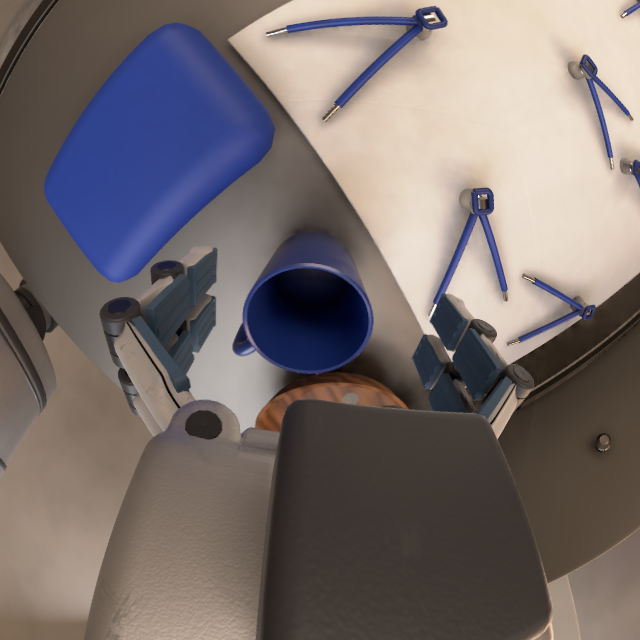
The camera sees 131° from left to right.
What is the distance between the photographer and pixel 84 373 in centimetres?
119.2

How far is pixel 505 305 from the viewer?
0.27 m

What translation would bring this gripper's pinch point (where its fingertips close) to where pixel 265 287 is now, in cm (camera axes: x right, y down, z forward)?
(-4.9, -2.1, 8.3)

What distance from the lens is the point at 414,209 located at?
0.23m

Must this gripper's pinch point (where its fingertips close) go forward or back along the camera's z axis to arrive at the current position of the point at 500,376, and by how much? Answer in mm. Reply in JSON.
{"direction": "back", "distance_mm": 55}

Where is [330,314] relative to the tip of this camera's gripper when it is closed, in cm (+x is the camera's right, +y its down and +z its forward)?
(0.7, 0.1, 11.2)

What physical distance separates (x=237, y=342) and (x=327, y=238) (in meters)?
0.11

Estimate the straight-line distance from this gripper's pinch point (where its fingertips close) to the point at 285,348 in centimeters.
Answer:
8.3

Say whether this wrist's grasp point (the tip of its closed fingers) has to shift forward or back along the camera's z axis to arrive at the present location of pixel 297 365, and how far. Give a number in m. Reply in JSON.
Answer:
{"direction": "forward", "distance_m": 0.061}

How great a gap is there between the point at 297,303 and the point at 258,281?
0.366 feet

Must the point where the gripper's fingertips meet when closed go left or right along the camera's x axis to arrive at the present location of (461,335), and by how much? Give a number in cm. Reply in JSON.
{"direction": "right", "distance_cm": 6.7}

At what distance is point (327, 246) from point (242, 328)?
4.18 inches

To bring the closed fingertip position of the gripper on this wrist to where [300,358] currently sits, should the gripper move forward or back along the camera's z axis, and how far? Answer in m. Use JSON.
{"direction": "forward", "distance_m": 0.068}

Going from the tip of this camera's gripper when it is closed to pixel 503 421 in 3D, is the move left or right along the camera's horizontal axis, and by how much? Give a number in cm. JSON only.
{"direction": "right", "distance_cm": 5.7}

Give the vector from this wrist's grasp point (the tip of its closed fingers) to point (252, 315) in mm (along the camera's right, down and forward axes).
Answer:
(-52, 3, 48)

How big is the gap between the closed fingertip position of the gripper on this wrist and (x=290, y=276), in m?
0.12

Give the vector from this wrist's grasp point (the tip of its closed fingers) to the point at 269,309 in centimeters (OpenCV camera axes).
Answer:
(-4.6, -0.3, 8.6)

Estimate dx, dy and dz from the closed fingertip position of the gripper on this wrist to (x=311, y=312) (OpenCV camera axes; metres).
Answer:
(-0.011, -0.001, 0.122)

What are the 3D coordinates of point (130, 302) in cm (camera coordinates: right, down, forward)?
(-6.2, -0.6, 7.7)

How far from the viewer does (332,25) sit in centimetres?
13.0
